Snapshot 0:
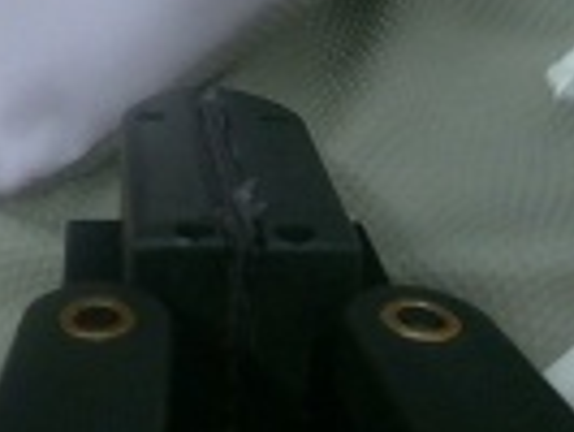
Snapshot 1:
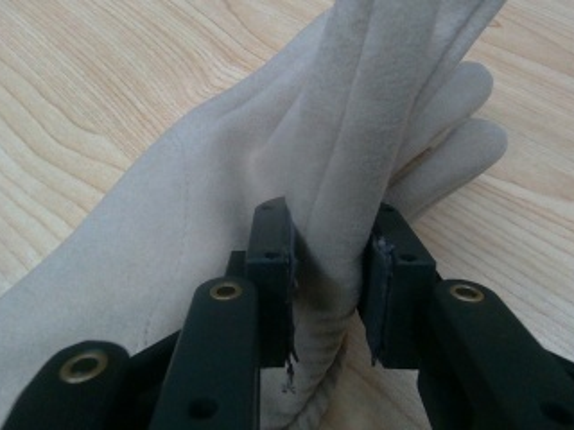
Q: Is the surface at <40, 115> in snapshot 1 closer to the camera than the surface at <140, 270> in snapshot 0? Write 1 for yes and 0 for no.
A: 0
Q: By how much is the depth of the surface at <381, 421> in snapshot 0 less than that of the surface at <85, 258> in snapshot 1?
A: 1.3 inches
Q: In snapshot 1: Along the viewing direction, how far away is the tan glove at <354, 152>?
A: about 3.0 inches
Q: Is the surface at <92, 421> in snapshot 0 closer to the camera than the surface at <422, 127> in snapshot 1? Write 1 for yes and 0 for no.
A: 1
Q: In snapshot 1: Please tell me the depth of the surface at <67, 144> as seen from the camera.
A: about 5.9 inches
